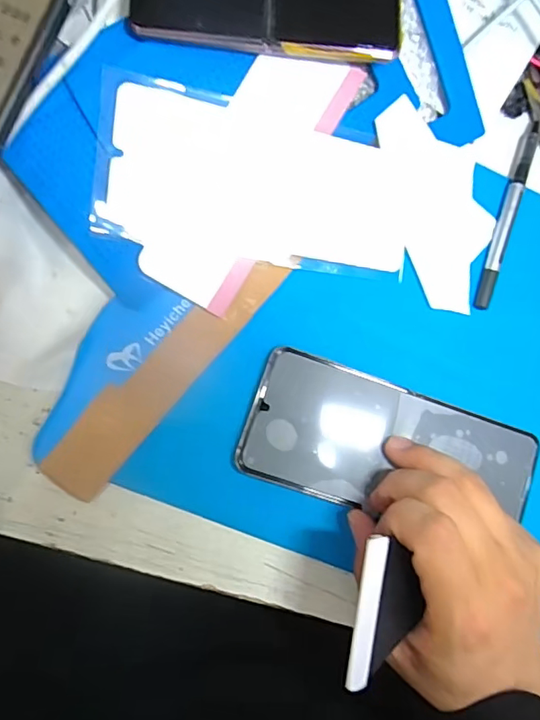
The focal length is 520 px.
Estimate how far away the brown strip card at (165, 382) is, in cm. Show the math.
Edges: (260, 262), (61, 489)
True span across the view ≈ 16.2 cm
Span in pixels = sqrt((260 - 61)^2 + (489 - 262)^2) = 302 px
Distance from the camera = focal length * true span / span in pixels = 520 * 16.2 / 302 = 27.9 cm
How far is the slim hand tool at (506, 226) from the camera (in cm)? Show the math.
Edges: (536, 120), (478, 309)
True span across the view ≈ 12.0 cm
Span in pixels = sqrt((536 - 478)^2 + (309 - 120)^2) = 198 px
Distance from the camera = focal length * true span / span in pixels = 520 * 12.0 / 198 = 31.5 cm
